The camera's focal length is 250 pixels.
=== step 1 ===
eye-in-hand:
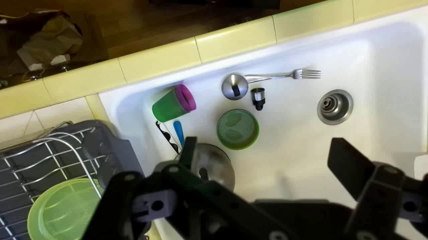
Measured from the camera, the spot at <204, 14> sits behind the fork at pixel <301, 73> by 57.1 centimetres.
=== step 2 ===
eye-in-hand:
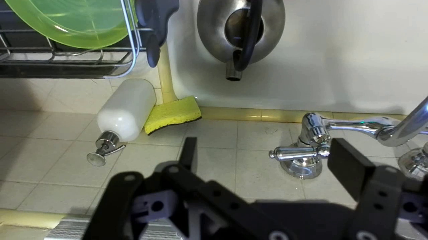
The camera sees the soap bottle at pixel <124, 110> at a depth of 41.9 centimetres.
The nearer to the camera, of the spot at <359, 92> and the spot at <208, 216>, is the spot at <208, 216>.
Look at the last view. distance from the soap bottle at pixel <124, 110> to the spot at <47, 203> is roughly 18.6 centimetres
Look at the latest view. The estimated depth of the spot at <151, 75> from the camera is 50.0 centimetres.
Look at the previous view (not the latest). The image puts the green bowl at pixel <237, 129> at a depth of 69.3 centimetres.
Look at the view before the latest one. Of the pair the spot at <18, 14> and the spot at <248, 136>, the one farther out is the spot at <18, 14>.
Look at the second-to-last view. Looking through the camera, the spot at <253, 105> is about 69.6 centimetres away.
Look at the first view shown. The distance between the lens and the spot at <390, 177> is 10.9 centimetres.
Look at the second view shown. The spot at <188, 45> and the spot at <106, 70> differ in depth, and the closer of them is the spot at <106, 70>.
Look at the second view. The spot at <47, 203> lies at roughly 38.0 centimetres from the camera.
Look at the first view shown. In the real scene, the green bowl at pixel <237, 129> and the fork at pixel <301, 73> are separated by 23.0 centimetres, point to point.
